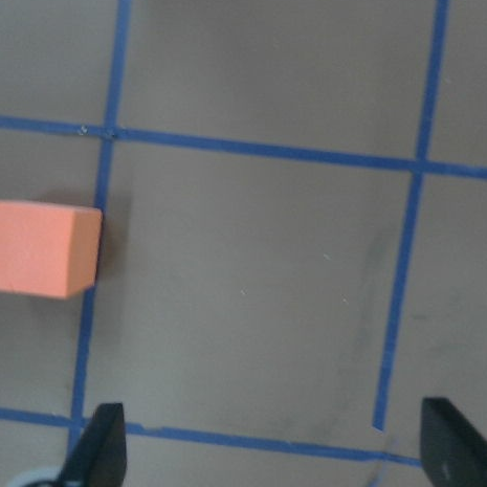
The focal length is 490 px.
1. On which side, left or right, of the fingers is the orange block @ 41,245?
left
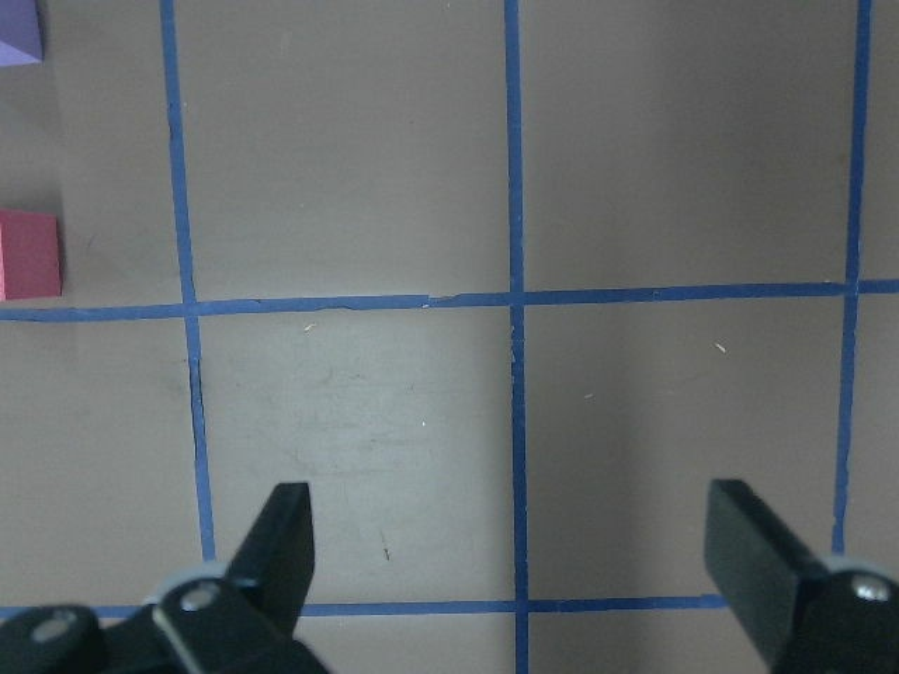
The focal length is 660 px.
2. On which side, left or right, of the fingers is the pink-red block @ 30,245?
left
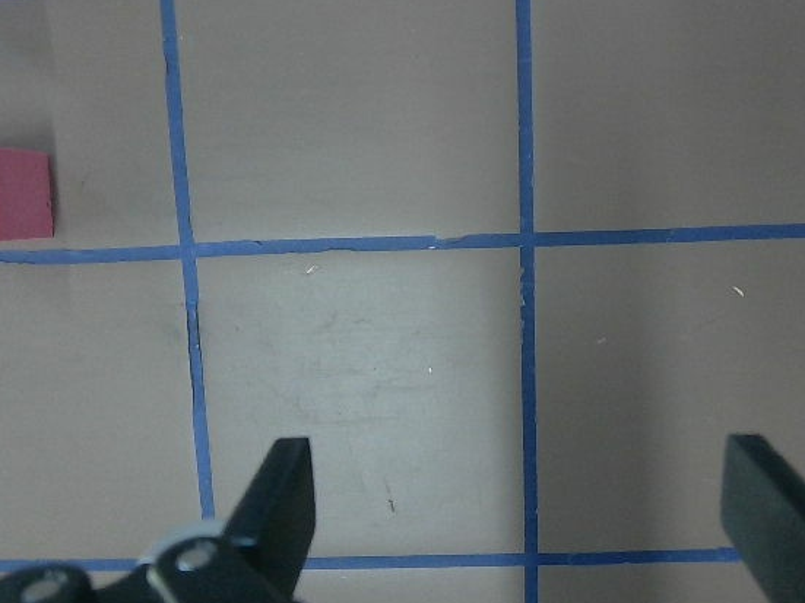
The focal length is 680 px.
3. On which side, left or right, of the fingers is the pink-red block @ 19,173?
left
